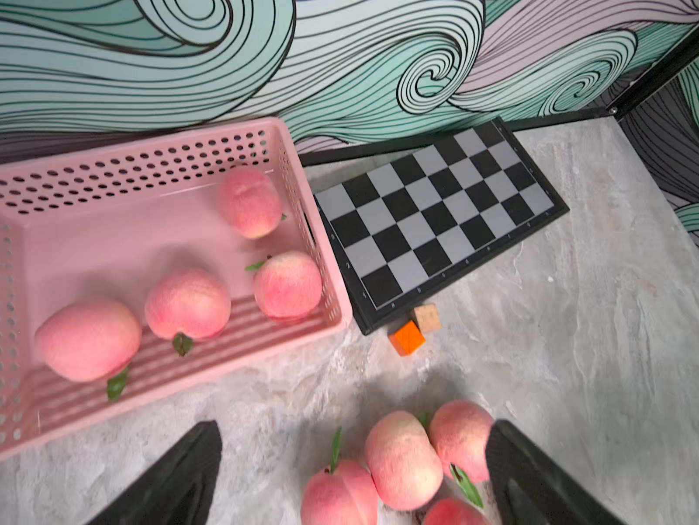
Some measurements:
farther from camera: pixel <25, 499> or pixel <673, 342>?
Pixel <673, 342>
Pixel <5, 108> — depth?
303 millimetres
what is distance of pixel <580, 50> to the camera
461 millimetres
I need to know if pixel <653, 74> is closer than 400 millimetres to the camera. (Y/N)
N
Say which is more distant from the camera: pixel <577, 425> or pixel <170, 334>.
Pixel <577, 425>
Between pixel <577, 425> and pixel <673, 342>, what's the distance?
219 millimetres
